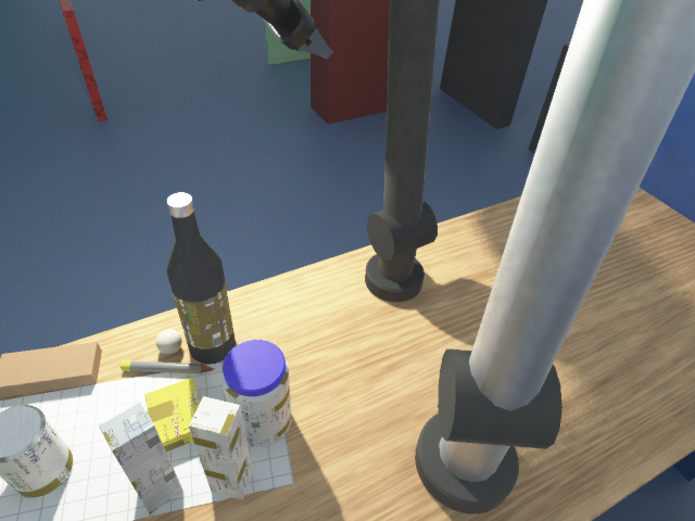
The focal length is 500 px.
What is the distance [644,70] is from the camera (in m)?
0.311

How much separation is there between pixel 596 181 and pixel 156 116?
8.783 ft

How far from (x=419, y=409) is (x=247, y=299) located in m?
0.364

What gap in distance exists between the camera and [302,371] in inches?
31.82

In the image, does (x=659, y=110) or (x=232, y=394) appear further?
(x=232, y=394)

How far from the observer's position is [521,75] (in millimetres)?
2557

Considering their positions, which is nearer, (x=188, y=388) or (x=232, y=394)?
(x=232, y=394)

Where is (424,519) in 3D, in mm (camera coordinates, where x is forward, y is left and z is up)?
(655, -100, -338)

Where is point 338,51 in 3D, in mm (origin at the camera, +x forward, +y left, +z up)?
(2436, 45, 1016)

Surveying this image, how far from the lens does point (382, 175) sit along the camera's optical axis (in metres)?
2.360

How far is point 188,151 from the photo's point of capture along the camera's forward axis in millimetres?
2427

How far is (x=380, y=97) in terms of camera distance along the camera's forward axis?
8.962 feet

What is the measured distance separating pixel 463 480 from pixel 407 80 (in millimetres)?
540

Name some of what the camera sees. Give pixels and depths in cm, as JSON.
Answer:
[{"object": "ball", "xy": [168, 342], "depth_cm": 79.5}, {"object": "can", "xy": [32, 452], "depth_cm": 59.2}, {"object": "box", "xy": [223, 446], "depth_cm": 55.8}]

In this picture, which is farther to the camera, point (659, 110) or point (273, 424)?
point (273, 424)

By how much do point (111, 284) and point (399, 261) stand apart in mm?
1296

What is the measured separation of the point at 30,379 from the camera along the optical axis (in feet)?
2.443

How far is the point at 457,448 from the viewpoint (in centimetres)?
62.5
